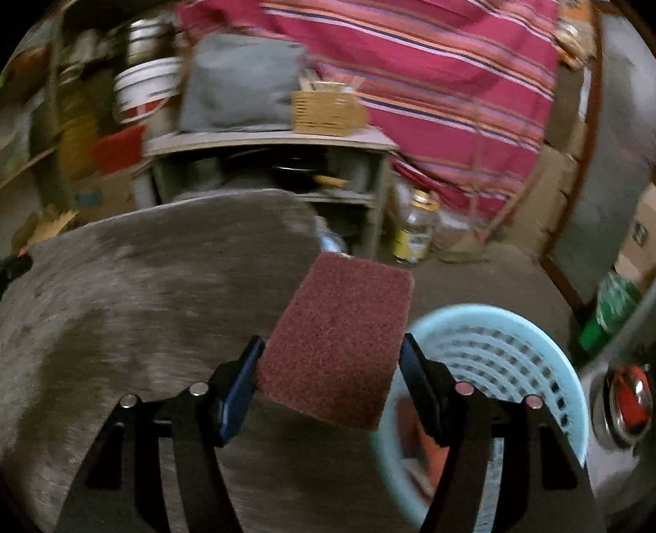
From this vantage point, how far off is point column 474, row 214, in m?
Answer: ~1.155 meters
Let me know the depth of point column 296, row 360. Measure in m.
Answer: ~0.100 meters
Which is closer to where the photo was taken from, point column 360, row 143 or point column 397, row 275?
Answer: point column 397, row 275
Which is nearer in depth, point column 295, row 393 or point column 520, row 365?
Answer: point column 295, row 393
